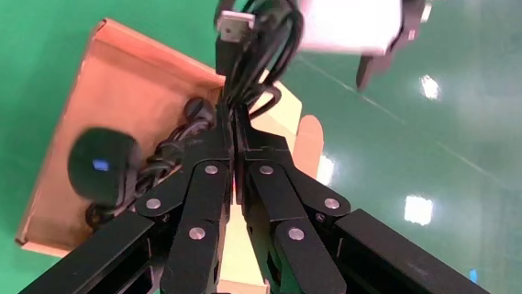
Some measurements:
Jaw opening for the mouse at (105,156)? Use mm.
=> About 72 mm across.
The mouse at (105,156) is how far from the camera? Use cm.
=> The depth is 42.3 cm.
